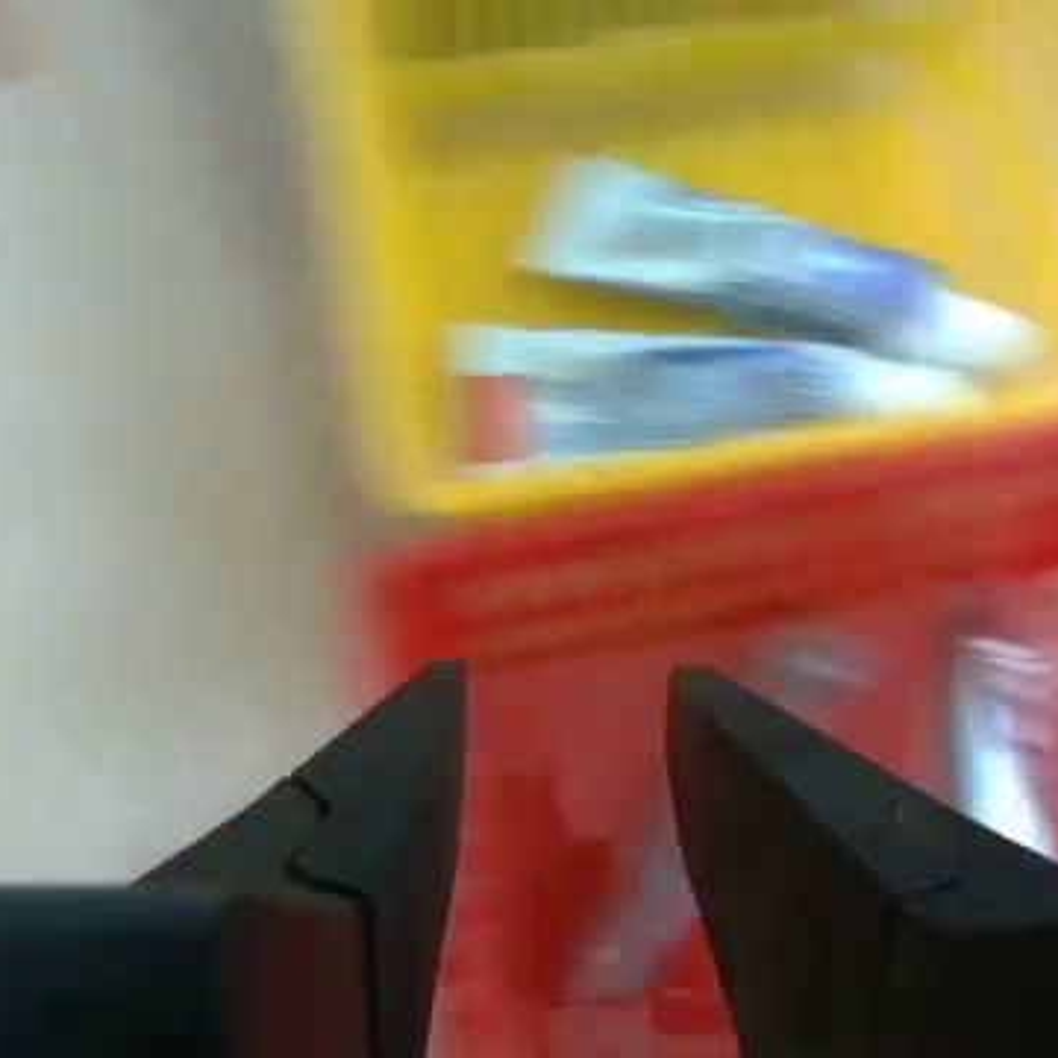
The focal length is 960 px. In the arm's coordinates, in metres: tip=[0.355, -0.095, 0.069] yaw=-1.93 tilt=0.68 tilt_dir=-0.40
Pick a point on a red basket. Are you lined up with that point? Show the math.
Red basket: at (797, 559)
Spot straight below the gripper: (538, 759)
Offset right in the image ≈ 0.045 m
Offset up in the image ≈ 0.033 m
Image right, in the arm's axes = (cos(yaw), sin(yaw)) = (cos(-1.93), sin(-1.93)) = (-0.352, -0.936)
Image up, in the arm's axes = (-sin(yaw), cos(yaw)) = (0.936, -0.352)
Move = offset right × image right + offset up × image up = 0.045 × (-0.352, -0.936) + 0.033 × (0.936, -0.352) = (0.015, -0.054) m
Goal = tip + move = (0.355, -0.095) + (0.015, -0.054) = (0.370, -0.149) m
Distance to move = √(0.015² + (-0.054)²) = 0.056 m
Lined up (within 0.02 m)? 0.056 ≥ 0.02, so no
